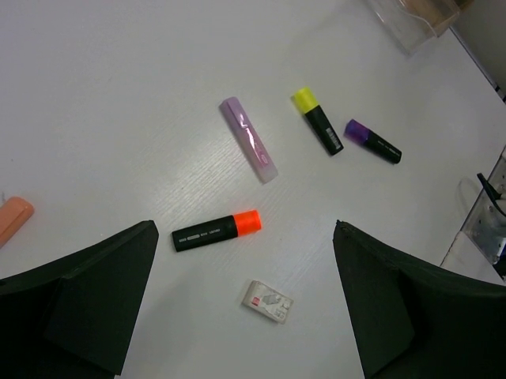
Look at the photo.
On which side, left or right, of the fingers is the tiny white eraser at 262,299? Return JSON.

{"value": "right"}

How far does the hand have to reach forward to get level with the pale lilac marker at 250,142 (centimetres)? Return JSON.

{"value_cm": 22.0}

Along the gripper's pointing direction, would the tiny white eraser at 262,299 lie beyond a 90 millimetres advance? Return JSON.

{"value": false}

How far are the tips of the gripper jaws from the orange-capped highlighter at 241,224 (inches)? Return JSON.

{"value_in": 8.7}

